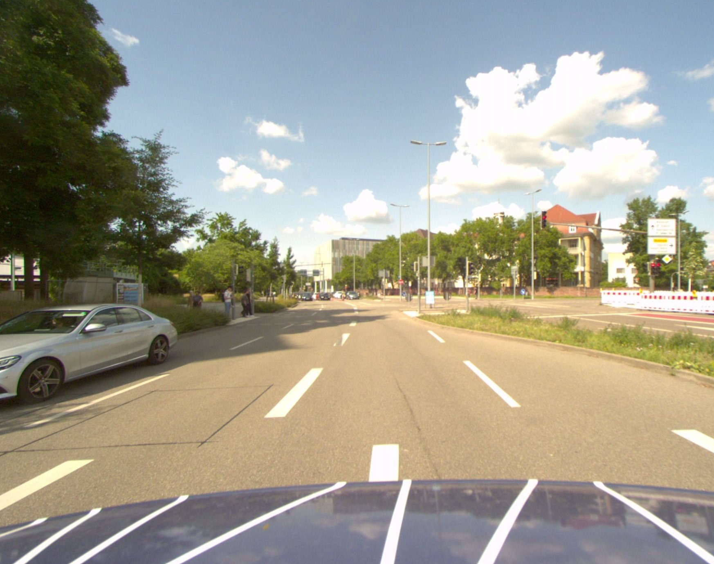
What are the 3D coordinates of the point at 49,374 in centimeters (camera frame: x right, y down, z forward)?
(-464, 145, 643)

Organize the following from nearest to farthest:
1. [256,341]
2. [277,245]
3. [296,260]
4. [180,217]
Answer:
[256,341] → [180,217] → [277,245] → [296,260]

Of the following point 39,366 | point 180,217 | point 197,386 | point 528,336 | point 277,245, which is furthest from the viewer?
point 277,245

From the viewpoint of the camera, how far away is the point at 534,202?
1581 inches

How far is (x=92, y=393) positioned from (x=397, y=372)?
552 centimetres

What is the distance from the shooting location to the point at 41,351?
21.5 feet

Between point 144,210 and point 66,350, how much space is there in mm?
7487

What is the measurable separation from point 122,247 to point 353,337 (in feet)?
27.0

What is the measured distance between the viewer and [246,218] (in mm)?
70737

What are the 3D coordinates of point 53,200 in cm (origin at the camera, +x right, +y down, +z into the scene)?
(-1235, -334, 1758)

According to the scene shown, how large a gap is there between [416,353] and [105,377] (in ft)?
21.2

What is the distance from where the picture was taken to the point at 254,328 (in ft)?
60.2

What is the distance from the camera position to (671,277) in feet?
224

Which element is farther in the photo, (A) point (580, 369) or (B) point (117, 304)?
(B) point (117, 304)

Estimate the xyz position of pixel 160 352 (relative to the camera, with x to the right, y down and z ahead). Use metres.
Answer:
(-4.40, 1.63, 9.22)

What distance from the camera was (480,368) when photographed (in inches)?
285

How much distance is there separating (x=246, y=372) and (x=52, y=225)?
13.0m

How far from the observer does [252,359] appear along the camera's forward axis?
10.0 metres

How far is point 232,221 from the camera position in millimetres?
70588

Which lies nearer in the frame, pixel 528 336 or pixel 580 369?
pixel 580 369

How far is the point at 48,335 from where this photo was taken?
835 cm

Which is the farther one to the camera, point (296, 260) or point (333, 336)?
point (296, 260)

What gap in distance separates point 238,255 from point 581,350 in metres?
52.9
